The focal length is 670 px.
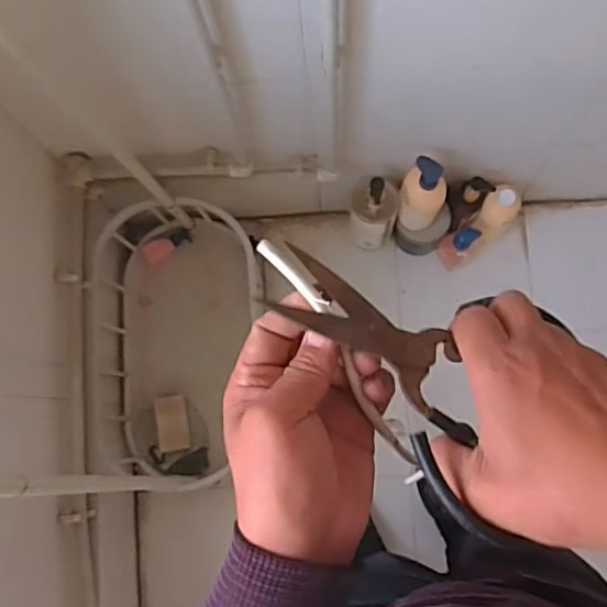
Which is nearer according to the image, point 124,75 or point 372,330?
point 372,330

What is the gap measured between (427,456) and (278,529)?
81 mm

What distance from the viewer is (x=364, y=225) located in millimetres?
1387

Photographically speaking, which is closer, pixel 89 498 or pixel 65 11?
pixel 65 11

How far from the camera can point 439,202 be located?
1.305 m

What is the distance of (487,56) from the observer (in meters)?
1.103

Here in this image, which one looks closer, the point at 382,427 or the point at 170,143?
the point at 382,427

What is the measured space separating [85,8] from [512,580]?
0.809 metres

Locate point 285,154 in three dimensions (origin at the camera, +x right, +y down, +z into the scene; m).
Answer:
(-0.028, -0.257, 1.208)

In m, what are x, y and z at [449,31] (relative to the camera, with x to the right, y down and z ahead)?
(0.233, -0.422, 1.076)

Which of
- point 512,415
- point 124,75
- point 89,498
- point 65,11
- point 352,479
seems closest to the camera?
point 512,415

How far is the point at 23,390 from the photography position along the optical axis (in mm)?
997

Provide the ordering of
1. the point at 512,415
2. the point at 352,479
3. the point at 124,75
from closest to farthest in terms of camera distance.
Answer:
the point at 512,415
the point at 352,479
the point at 124,75

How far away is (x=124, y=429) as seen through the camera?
1.432m

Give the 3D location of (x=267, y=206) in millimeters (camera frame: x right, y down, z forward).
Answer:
(-74, -210, 1517)

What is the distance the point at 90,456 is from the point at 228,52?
70.2 centimetres

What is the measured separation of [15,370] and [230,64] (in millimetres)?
524

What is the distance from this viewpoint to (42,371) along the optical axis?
1037mm

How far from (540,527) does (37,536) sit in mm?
901

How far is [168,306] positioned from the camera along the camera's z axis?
1530 millimetres

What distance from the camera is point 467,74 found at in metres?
1.134

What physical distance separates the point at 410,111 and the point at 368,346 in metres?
0.934

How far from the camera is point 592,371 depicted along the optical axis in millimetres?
327
